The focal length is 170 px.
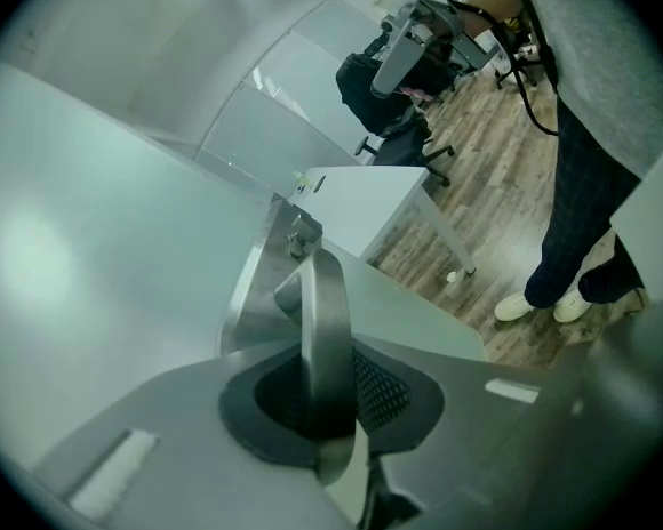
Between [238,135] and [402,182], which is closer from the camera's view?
[402,182]

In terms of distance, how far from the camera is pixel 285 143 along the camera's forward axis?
80.83 inches

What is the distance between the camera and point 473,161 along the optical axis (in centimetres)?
96.0

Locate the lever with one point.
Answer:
(326,304)

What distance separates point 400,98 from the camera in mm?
902

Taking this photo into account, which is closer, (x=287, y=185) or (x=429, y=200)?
(x=429, y=200)

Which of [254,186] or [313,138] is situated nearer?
[254,186]

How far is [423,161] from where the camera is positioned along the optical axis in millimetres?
1223

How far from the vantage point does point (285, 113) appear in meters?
1.832

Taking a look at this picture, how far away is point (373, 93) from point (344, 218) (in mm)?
1142

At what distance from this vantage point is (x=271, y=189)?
230.1 cm

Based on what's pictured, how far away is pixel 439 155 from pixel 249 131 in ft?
7.833

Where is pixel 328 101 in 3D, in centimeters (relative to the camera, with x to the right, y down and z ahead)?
(-3.4, -235.6, 185.2)

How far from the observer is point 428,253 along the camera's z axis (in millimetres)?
1106

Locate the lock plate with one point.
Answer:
[250, 295]

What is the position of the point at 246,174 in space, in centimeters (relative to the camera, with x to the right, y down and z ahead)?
(-122.8, -129.4, 211.3)

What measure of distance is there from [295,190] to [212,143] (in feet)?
4.675

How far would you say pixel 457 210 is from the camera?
1001 mm

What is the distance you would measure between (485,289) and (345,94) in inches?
67.81
